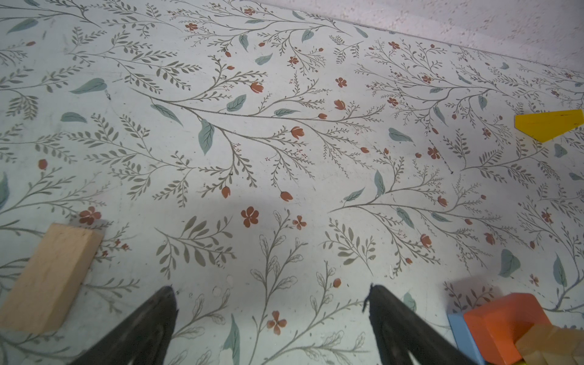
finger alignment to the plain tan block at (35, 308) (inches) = left: 5.8, down: 1.4
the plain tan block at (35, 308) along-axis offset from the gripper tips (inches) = 0.8
